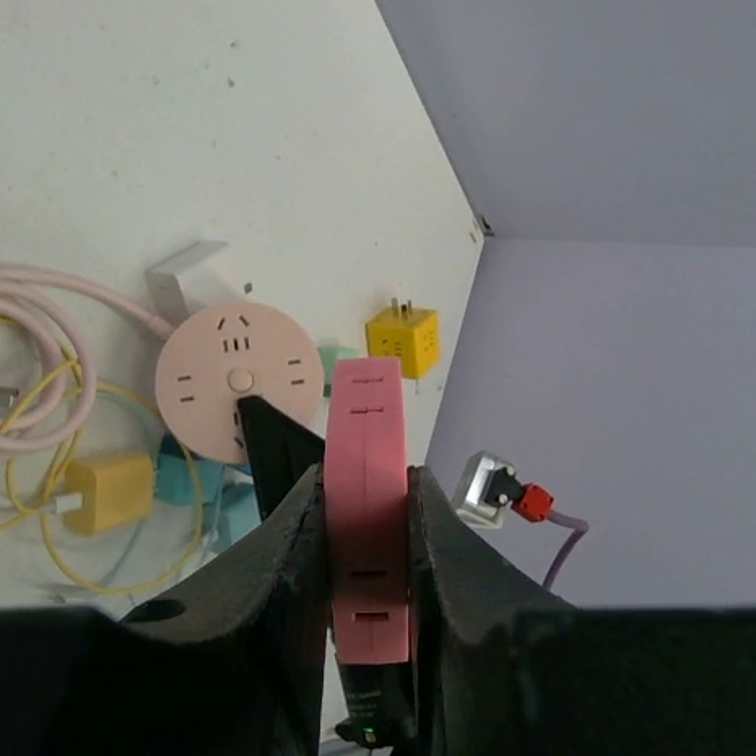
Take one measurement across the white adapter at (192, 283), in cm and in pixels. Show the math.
Physical size ~ 5.3 cm
Edges: (155, 302), (227, 266)
Size in the image = sqrt((227 - 155)**2 + (302 - 266)**2) = 80 px
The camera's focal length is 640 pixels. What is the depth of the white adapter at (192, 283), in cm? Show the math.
Depth = focal length * physical size / size in the image = 640 * 5.3 / 80 = 42.4 cm
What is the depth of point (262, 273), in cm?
50.7
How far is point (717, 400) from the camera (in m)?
0.82
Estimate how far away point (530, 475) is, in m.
0.87
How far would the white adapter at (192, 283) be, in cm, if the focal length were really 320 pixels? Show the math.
Depth = focal length * physical size / size in the image = 320 * 5.3 / 80 = 21.2 cm
